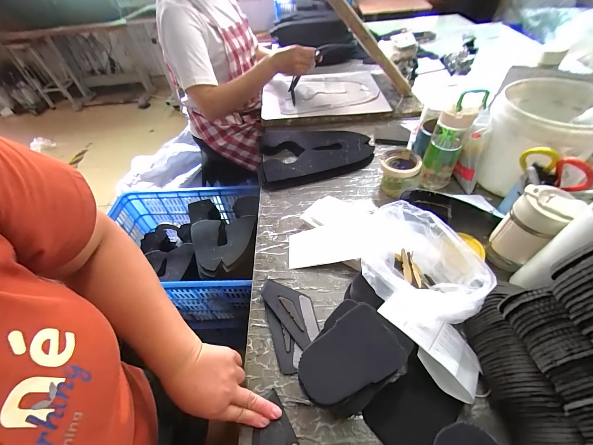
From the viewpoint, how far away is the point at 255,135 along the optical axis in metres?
1.019

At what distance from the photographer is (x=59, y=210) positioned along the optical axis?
24.2 cm

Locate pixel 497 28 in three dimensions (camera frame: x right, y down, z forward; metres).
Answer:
(1.046, -1.007, 1.369)

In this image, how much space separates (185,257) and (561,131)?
3.509 feet

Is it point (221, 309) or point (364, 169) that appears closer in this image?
point (364, 169)

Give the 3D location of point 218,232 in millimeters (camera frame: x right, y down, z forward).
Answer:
(-260, 34, 880)

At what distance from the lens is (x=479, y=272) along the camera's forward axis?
15.54 inches

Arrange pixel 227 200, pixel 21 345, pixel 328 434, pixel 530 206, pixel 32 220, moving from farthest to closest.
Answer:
pixel 227 200
pixel 530 206
pixel 328 434
pixel 32 220
pixel 21 345

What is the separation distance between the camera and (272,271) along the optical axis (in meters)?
0.535

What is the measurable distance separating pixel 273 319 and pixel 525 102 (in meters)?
0.739

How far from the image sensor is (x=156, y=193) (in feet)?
3.282

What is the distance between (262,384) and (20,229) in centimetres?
35.2

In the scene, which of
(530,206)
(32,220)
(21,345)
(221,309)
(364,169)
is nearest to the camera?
(21,345)

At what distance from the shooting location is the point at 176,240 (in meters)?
1.182

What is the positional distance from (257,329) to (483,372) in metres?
0.351

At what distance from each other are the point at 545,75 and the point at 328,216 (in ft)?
1.895

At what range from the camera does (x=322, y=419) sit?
371 millimetres

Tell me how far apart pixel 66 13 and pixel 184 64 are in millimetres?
2100

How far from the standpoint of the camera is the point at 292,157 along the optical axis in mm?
792

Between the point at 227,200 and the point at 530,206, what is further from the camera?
the point at 227,200

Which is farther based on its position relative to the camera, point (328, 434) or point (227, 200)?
point (227, 200)

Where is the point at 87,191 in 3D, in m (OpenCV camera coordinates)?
(-0.223, -0.033, 0.280)

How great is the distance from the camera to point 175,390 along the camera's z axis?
34.0 centimetres
